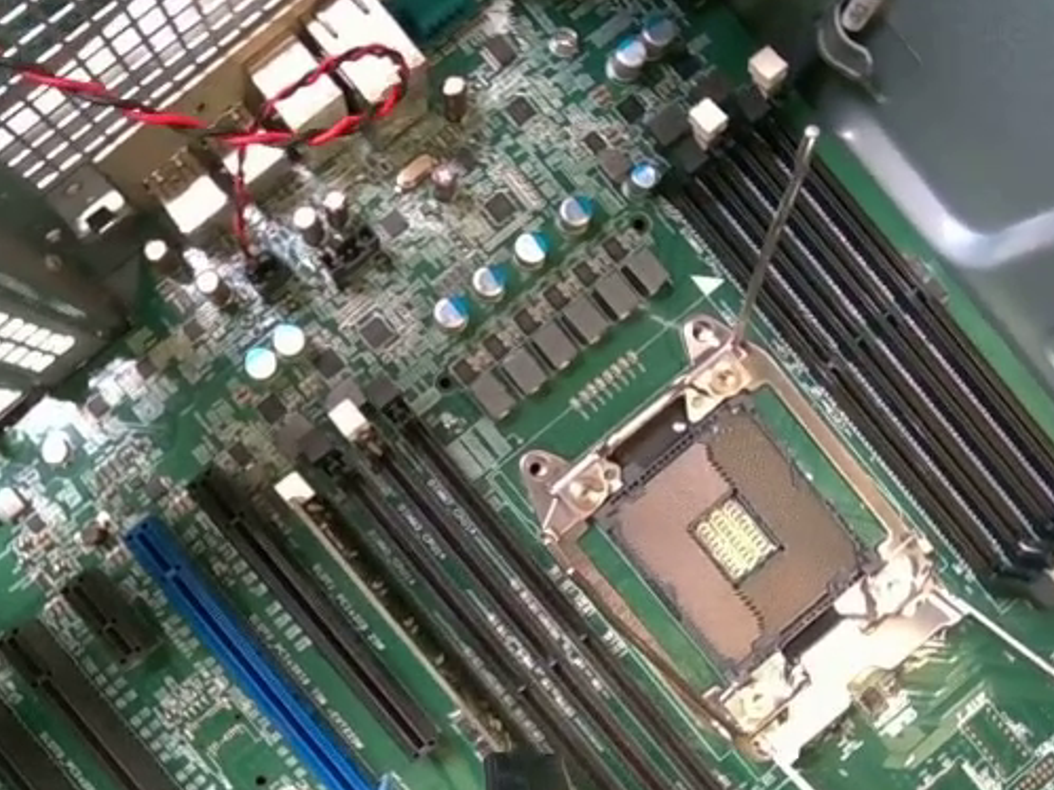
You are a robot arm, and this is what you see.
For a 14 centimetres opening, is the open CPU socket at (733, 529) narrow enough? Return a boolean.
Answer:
True
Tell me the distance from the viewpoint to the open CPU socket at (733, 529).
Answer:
I'd estimate 219 millimetres.
